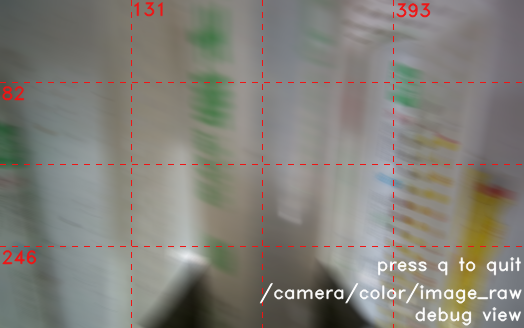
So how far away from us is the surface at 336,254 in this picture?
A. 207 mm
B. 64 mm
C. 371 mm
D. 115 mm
A
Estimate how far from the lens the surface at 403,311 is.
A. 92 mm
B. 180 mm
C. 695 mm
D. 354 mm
B
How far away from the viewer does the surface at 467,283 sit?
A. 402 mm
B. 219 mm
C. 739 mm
B
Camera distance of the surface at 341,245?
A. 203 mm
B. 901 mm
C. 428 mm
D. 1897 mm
A
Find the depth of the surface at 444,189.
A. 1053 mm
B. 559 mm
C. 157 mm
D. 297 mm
C
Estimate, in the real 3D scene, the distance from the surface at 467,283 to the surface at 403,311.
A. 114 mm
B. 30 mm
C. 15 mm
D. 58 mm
A
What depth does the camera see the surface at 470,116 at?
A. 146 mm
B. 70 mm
A
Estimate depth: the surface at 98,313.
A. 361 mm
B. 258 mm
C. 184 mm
C
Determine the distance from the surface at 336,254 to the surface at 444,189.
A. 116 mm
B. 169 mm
A
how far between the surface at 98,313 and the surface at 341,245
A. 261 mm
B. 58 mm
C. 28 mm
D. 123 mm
A
